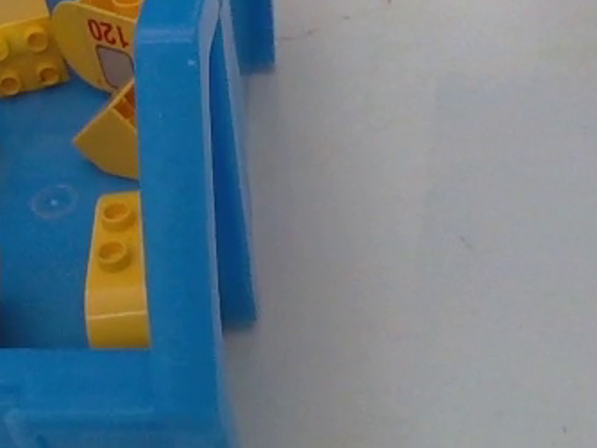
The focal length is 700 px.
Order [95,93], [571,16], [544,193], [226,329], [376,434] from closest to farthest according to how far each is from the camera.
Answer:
1. [376,434]
2. [226,329]
3. [544,193]
4. [95,93]
5. [571,16]

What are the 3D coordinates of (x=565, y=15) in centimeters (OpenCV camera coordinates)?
(12.3, -9.6, 32.7)

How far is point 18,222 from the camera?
24.1 cm

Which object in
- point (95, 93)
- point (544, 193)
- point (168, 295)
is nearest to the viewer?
point (168, 295)

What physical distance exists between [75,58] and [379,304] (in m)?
0.161

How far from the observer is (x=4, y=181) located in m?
0.256

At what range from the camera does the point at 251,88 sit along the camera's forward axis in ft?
0.974

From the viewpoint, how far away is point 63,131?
0.275m

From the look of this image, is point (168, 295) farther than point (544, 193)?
No

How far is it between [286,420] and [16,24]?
19.2cm

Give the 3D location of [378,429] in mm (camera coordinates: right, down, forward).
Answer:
(21, 54, 184)

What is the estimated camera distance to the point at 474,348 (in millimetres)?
200

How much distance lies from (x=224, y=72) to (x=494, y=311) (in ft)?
0.369

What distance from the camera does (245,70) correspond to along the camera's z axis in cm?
30.2

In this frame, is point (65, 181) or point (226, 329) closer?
point (226, 329)

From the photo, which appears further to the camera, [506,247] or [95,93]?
[95,93]

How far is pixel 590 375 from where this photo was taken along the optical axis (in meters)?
0.193

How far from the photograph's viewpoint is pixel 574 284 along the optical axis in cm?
21.5

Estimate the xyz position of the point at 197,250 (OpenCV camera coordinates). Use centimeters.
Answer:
(-1.7, 0.5, 12.1)

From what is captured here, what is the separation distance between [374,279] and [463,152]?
7.1 centimetres

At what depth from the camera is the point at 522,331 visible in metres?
0.204

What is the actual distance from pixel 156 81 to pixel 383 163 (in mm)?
155

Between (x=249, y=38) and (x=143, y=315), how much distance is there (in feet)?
0.498
